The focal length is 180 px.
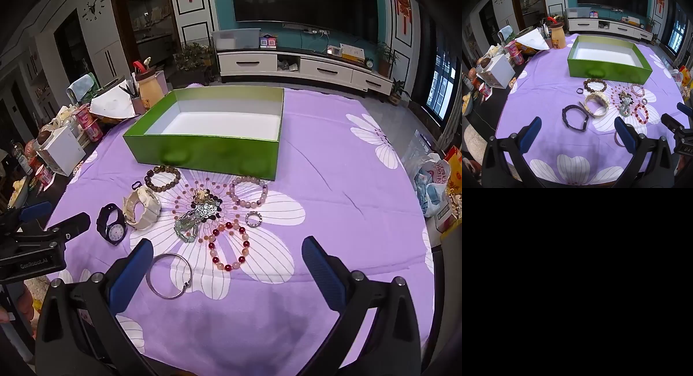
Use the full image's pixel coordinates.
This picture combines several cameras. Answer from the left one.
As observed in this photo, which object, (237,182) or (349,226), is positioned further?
(237,182)

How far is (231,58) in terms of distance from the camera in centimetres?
146.9

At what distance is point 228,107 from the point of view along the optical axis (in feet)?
1.31

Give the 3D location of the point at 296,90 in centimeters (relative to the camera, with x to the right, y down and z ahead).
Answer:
(22.6, -32.2, 49.1)

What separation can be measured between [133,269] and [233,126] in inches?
13.56

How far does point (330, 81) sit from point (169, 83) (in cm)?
209.8

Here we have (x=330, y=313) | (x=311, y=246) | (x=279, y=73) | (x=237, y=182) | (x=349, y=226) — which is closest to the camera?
(x=311, y=246)

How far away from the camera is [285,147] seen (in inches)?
12.29

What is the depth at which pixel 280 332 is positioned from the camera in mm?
138

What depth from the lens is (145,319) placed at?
156 mm

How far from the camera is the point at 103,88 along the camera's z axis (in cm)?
49.8

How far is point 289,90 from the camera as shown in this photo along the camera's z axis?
492 mm

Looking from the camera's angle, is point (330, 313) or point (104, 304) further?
point (330, 313)

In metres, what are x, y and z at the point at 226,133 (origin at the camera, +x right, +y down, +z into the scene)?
(-0.003, -0.112, 0.356)

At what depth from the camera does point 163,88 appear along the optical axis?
555 millimetres

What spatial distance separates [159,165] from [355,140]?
16.50 inches

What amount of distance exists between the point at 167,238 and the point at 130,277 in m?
0.16
